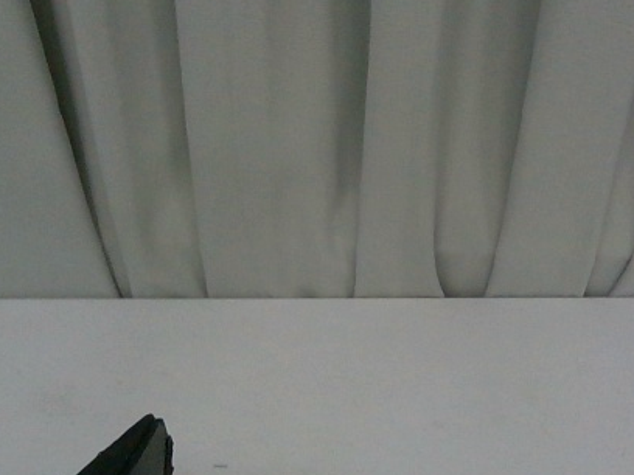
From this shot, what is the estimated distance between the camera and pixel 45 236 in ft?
1.863

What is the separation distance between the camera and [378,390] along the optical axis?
0.484 m

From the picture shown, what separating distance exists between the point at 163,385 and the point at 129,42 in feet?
0.872

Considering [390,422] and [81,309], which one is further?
[81,309]

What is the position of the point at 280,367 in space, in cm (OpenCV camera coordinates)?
(-3.0, 10.9, 51.3)

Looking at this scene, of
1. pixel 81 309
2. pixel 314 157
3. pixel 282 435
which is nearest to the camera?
pixel 282 435

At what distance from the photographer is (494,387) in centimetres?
48.5

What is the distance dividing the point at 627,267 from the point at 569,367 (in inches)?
5.03

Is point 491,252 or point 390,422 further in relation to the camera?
point 491,252

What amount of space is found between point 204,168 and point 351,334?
0.194 metres

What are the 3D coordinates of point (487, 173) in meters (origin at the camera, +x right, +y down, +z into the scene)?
(0.143, -0.054, 0.520)

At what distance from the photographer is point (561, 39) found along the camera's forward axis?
44.1 centimetres

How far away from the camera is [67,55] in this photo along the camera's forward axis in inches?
19.20

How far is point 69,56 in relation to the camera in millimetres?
486

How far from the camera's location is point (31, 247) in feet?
1.888

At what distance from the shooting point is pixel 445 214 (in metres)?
0.541

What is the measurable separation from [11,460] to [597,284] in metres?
0.523
